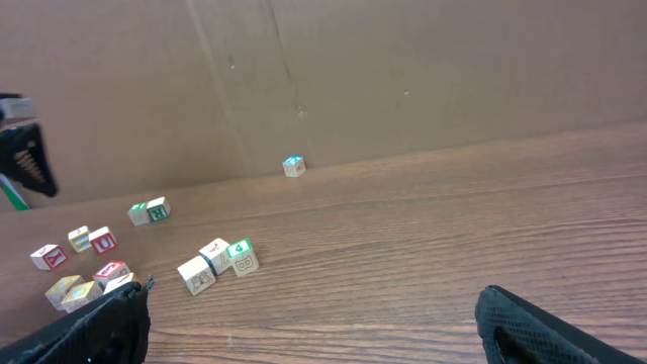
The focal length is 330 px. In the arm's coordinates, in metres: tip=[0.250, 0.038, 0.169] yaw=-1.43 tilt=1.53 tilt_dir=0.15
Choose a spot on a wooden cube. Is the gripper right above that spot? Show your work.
Wooden cube: at (196, 273)
Going straight down, the gripper lands: below the image
Gap right in the image ≈ -0.188 m
Gap up in the image ≈ 0.223 m
Image right, in the arm's axes = (cos(yaw), sin(yaw)) = (cos(-1.43), sin(-1.43)) = (0.140, -0.990)
Image up, in the arm's axes = (-sin(yaw), cos(yaw)) = (0.990, 0.140)
Move = gap right × image right + gap up × image up = -0.188 × (0.140, -0.990) + 0.223 × (0.990, 0.140) = (0.194, 0.217) m
Target = tip + move = (0.250, 0.038) + (0.194, 0.217) = (0.444, 0.255) m
Distance to move = √(0.194² + 0.217²) = 0.291 m
Lined up (within 0.02 m)? 0.291 ≥ 0.02, so no
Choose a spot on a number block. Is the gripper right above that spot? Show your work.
Number block: at (241, 254)
Going straight down, the gripper lands: below the image
Gap right in the image ≈ -0.136 m
Gap up in the image ≈ 0.243 m
Image right, in the arm's axes = (cos(yaw), sin(yaw)) = (cos(-1.43), sin(-1.43)) = (0.140, -0.990)
Image up, in the arm's axes = (-sin(yaw), cos(yaw)) = (0.990, 0.140)
Move = gap right × image right + gap up × image up = -0.136 × (0.140, -0.990) + 0.243 × (0.990, 0.140) = (0.222, 0.169) m
Target = tip + move = (0.250, 0.038) + (0.222, 0.169) = (0.472, 0.207) m
Distance to move = √(0.222² + 0.169²) = 0.279 m
Lined up (within 0.02 m)? 0.279 ≥ 0.02, so no
